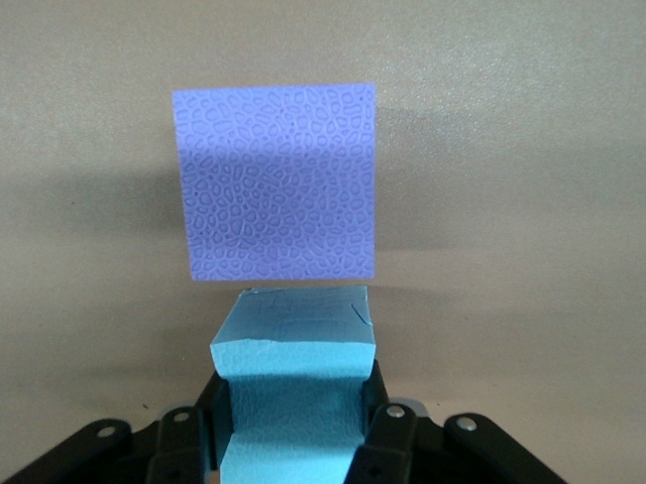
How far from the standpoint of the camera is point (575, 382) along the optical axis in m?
0.195

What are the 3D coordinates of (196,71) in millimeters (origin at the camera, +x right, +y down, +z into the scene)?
(-55, -74, 165)

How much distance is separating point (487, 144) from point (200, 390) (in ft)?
0.603

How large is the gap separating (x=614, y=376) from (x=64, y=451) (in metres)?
0.232

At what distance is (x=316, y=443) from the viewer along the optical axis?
0.144 meters

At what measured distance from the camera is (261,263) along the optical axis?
4.89 inches

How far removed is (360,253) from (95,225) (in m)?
0.134

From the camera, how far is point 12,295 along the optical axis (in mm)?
193

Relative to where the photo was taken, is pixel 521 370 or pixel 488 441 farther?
pixel 521 370

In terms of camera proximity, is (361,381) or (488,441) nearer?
(488,441)

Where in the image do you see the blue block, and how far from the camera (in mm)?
(293,388), 141 mm

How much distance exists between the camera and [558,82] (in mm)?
162

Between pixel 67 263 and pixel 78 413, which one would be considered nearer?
pixel 67 263

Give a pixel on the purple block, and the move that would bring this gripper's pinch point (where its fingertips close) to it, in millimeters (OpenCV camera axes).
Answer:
[274,182], offset (-5, -78, -47)

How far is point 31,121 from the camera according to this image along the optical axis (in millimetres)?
172

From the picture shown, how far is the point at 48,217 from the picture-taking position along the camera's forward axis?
0.599 feet

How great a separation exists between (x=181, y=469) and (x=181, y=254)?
11.3cm

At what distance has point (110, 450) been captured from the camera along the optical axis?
0.103m

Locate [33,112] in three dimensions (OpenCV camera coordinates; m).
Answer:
(-0.129, -0.058, 0.171)
